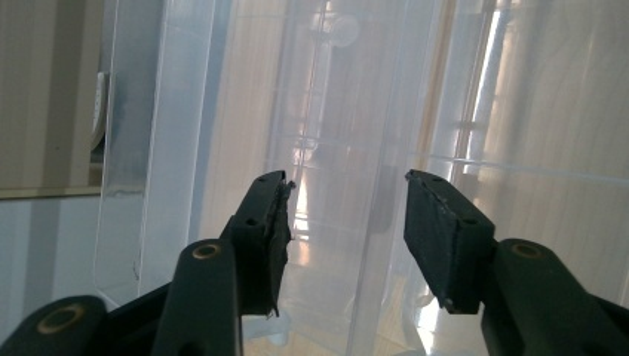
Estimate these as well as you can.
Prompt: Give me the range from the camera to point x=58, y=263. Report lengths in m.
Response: 1.104 meters.

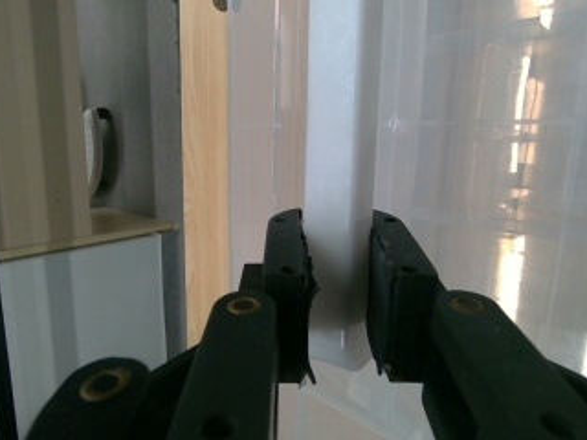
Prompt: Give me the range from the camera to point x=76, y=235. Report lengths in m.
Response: 1.334 meters.

